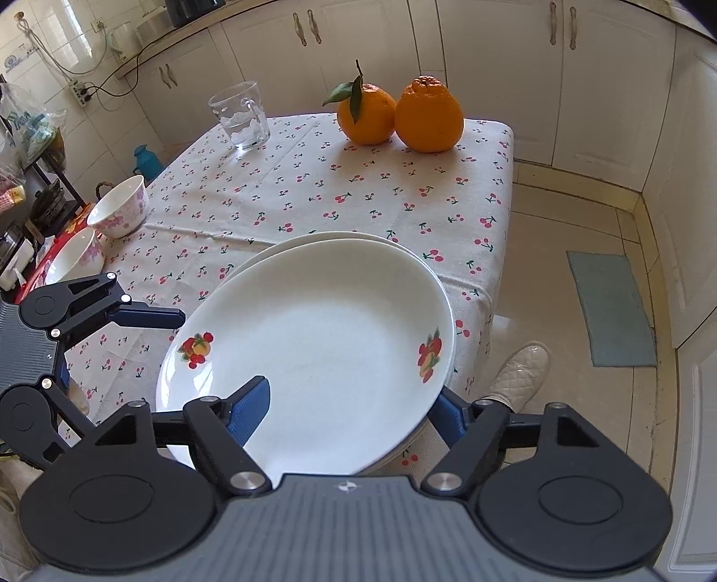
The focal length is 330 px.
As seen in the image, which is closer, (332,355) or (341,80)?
(332,355)

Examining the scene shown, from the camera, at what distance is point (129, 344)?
0.287 meters

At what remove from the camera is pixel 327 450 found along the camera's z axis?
0.484 ft

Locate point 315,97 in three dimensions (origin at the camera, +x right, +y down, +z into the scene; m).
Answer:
(-0.121, -0.820, 1.115)

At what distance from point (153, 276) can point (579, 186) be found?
1.278 meters

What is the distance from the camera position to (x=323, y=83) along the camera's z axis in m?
1.046

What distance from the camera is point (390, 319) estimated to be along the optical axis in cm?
18.1

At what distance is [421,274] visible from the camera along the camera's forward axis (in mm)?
173

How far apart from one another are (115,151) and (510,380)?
2.082 meters

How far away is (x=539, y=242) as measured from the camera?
901 mm

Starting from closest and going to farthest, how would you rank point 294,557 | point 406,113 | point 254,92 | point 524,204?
point 294,557 → point 406,113 → point 254,92 → point 524,204

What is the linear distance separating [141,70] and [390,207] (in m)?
1.822

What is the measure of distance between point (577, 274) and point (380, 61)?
0.925m

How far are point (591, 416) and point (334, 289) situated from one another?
29.64 inches

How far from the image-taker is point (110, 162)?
138.8 centimetres

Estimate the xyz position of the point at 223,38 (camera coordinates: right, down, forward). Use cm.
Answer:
(-49.9, -109.3, 95.5)

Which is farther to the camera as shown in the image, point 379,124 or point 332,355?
point 379,124

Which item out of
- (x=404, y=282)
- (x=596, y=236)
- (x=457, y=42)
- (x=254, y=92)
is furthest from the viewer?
(x=596, y=236)

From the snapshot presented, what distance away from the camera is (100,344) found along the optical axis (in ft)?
0.986

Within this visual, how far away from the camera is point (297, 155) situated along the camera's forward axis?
1.356ft

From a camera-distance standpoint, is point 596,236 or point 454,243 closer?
point 454,243

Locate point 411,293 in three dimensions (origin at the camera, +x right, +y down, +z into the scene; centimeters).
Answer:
(3.4, -0.7, 17.5)

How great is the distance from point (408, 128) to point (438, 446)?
320 mm
